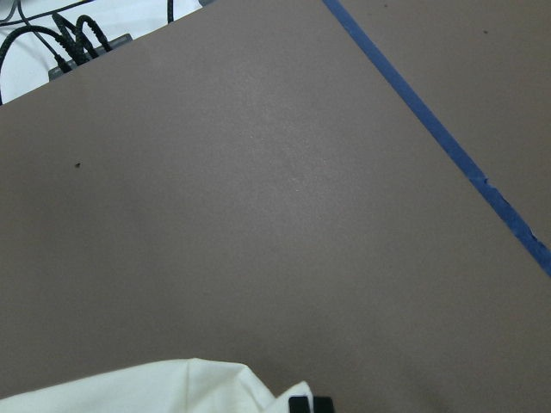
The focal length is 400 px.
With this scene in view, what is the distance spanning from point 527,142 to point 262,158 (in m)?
0.166

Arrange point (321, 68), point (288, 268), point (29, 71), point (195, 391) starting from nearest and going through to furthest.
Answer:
1. point (195, 391)
2. point (288, 268)
3. point (321, 68)
4. point (29, 71)

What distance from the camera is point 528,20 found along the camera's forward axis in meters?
0.280

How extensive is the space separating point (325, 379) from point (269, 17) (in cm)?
25.3

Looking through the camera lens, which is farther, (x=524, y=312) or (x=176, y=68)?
(x=176, y=68)

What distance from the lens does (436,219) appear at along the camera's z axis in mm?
234

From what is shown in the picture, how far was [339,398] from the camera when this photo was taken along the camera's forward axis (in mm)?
204

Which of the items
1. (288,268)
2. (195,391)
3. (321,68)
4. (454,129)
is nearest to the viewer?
(195,391)

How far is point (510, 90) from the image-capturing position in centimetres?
26.1

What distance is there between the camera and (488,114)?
0.256 meters

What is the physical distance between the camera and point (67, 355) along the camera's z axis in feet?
0.730

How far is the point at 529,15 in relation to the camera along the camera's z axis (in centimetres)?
28.2

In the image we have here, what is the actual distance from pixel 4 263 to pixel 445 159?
281 mm

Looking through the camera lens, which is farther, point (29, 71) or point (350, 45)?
point (29, 71)

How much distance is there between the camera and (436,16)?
0.945 ft

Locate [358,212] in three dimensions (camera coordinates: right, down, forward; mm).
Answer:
(49, 4, 239)

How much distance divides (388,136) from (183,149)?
0.134m

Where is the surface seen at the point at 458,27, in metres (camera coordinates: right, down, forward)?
(0.129, -0.126, 0.283)

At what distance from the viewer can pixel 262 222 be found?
24.2 cm

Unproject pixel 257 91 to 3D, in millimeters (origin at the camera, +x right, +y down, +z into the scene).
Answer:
(-13, -79, 277)

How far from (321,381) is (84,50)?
0.332 meters

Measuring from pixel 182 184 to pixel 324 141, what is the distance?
0.095 meters

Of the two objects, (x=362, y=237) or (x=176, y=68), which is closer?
(x=362, y=237)
